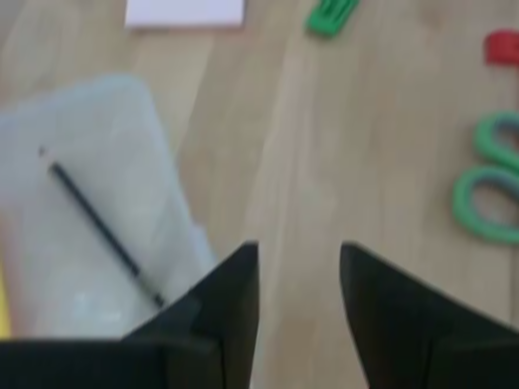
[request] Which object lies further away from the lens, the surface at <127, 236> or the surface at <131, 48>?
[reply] the surface at <131, 48>
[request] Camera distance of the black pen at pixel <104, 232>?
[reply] approximately 8.1 inches
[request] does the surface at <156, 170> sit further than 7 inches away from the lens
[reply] yes
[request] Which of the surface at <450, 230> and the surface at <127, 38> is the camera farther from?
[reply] the surface at <127, 38>
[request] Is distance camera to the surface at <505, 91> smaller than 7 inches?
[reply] no
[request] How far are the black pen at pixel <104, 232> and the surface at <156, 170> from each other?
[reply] approximately 1.7 inches
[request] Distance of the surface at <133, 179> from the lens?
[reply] approximately 8.6 inches
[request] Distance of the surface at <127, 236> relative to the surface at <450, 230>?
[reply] approximately 6.8 inches
